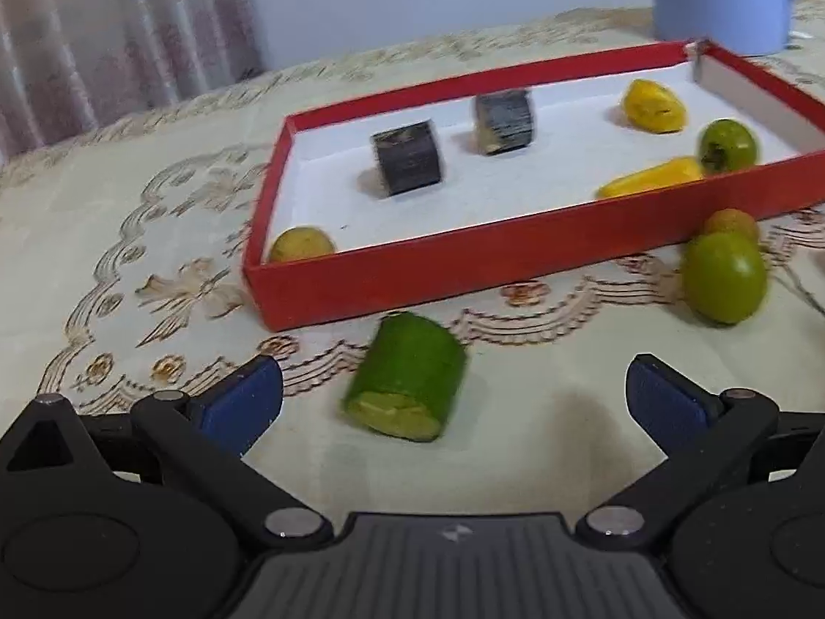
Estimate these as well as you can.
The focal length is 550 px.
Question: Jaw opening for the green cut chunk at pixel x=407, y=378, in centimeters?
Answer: 3.2

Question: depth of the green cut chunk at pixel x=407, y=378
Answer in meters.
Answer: 0.160

